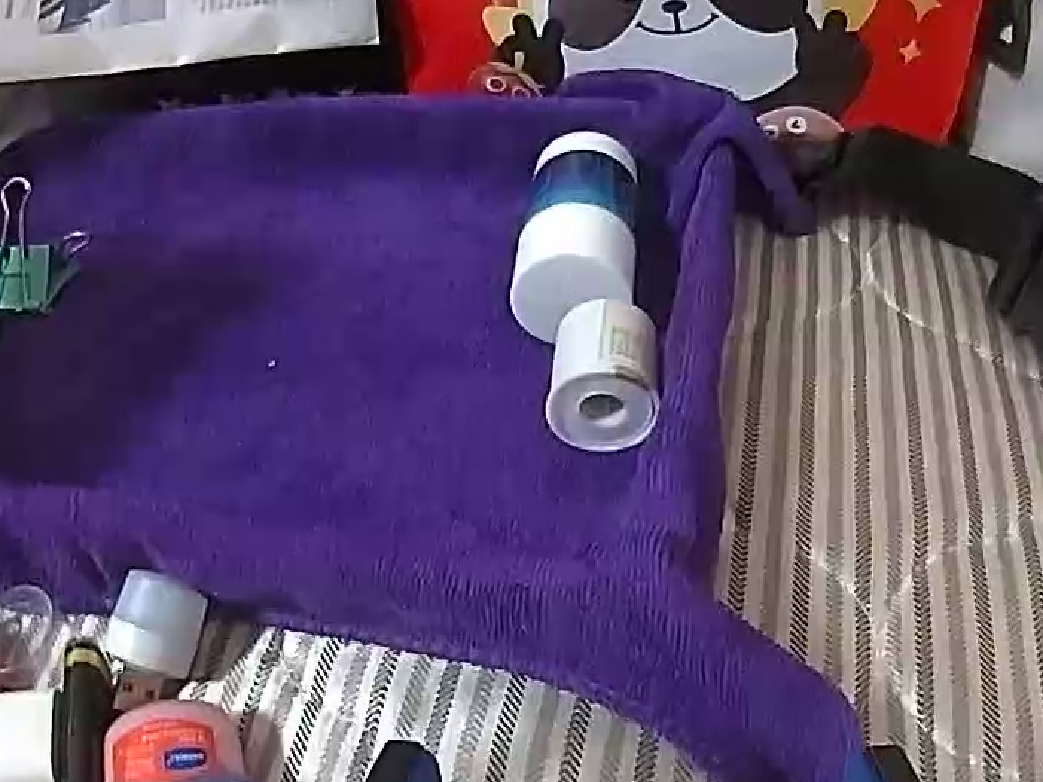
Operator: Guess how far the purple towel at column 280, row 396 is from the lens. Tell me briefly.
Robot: I'd say 26.3 cm.
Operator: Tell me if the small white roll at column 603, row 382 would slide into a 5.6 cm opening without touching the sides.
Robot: yes
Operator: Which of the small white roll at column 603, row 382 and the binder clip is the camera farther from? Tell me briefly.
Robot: The binder clip lies farther out.
